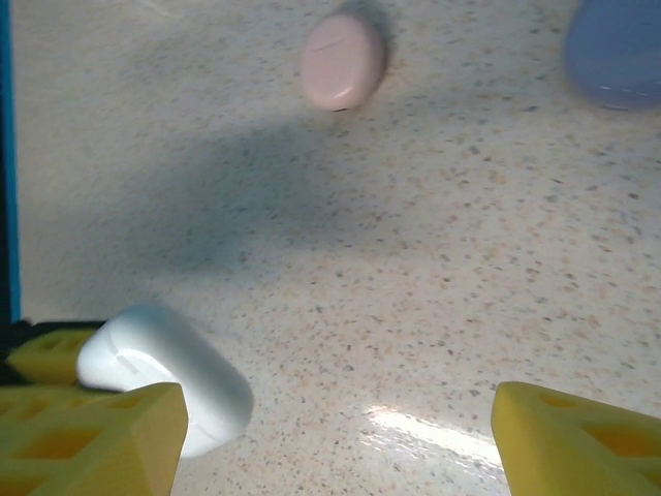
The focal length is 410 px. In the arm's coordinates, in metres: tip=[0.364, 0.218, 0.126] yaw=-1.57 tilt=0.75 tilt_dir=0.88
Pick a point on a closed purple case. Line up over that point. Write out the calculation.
Closed purple case: at (615, 52)
Spot straight below the gripper: (482, 322)
Gap right in the image ≈ 0.052 m
Gap up in the image ≈ 0.101 m
Image right, in the arm's axes = (cos(yaw), sin(yaw)) = (cos(-1.57), sin(-1.57)) = (0.001, -1.000)
Image up, in the arm's axes = (-sin(yaw), cos(yaw)) = (1.000, 0.001)
Move = gap right · image right + gap up · image up = 0.052 · (0.001, -1.000) + 0.101 · (1.000, 0.001) = (0.101, -0.052) m
New position = tip + move = (0.364, 0.218) + (0.101, -0.052) = (0.465, 0.166) m
Distance to move = √(0.101² + (-0.052)²) = 0.114 m
Lined up to begin with (within 0.02 m)? 0.114 ≥ 0.02, so no
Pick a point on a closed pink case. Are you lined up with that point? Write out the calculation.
Closed pink case: at (343, 60)
Spot straight below the gripper: (482, 322)
Gap right in the image ≈ -0.060 m
Gap up in the image ≈ 0.129 m
Image right, in the arm's axes = (cos(yaw), sin(yaw)) = (cos(-1.57), sin(-1.57)) = (0.001, -1.000)
Image up, in the arm's axes = (-sin(yaw), cos(yaw)) = (1.000, 0.001)
Move = gap right · image right + gap up · image up = -0.060 · (0.001, -1.000) + 0.129 · (1.000, 0.001) = (0.129, 0.060) m
New position = tip + move = (0.364, 0.218) + (0.129, 0.060) = (0.493, 0.278) m
Distance to move = √(0.129² + 0.060²) = 0.142 m
Lined up (within 0.02 m)? 0.142 ≥ 0.02, so no
